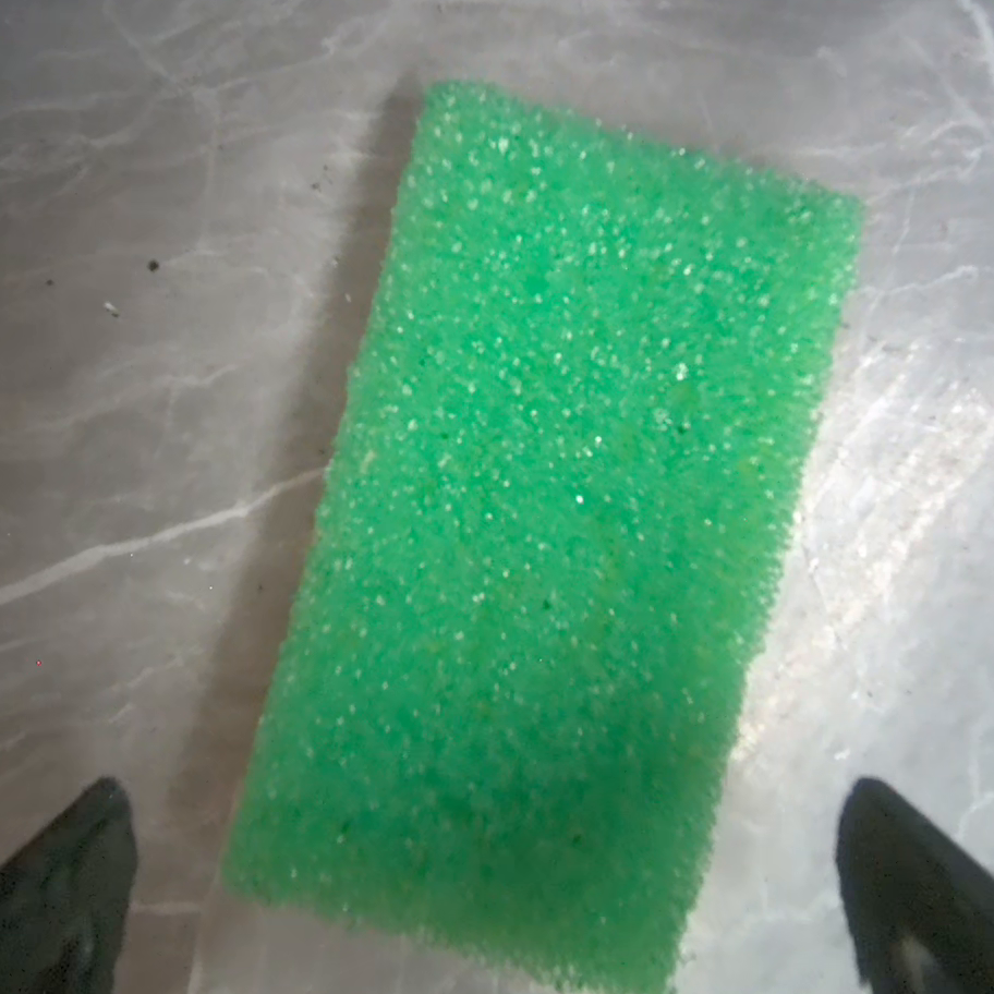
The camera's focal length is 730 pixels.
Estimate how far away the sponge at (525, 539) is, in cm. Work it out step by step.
Real span ≈ 6.9 cm
Opposite edges: (327, 488), (771, 604)
Span in the image = √((771 − 327)² + (604 − 488)²) = 459 px
Depth = focal length × real span ÷ span in the image = 730 × 6.9 ÷ 459 = 11.0 cm
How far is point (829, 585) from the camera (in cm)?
12.7
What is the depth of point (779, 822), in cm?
12.6
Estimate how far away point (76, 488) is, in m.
0.126
